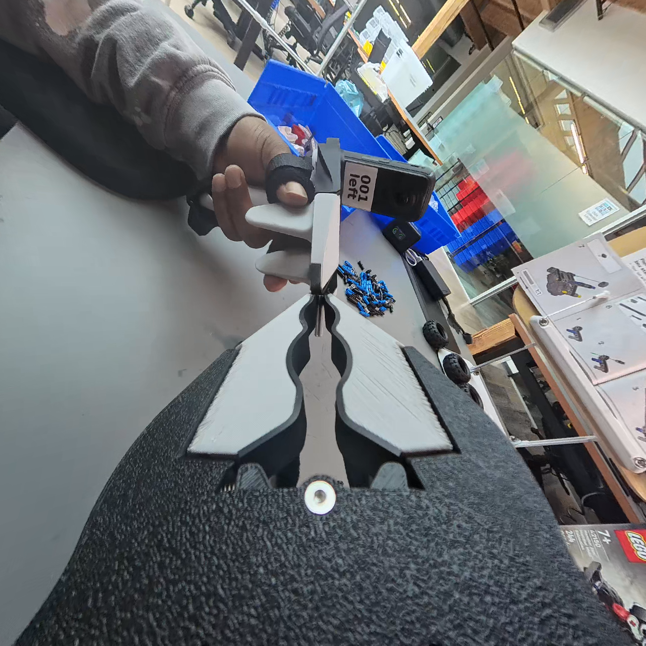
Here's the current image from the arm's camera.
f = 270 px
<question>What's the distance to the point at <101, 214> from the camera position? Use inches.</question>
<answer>8.2 inches</answer>
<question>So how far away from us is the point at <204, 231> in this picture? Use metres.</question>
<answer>0.250 metres</answer>
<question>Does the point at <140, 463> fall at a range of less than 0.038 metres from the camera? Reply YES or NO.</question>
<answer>NO</answer>
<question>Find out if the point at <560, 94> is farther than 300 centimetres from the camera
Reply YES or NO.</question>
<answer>YES</answer>
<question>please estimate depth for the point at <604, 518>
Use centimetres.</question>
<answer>123.4 centimetres</answer>
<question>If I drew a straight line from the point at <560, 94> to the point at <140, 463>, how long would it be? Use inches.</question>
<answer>242.7 inches</answer>
